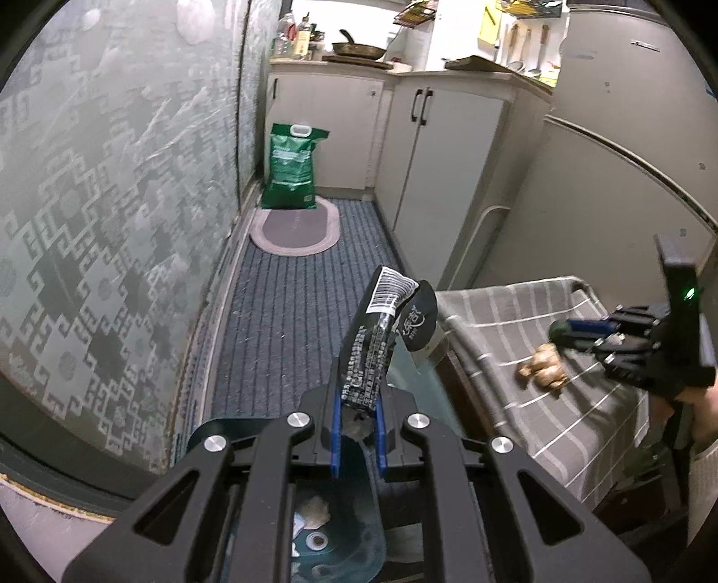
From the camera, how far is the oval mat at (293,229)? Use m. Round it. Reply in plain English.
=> About 1.13 meters.
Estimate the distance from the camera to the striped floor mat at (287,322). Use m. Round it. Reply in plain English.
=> 0.77 meters.
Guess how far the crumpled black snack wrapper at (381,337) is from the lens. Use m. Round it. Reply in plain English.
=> 0.11 meters or so.
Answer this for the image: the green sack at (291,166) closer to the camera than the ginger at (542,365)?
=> No.
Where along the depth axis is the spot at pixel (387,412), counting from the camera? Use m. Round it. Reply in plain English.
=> The camera is 0.09 meters from the spot at pixel (387,412).
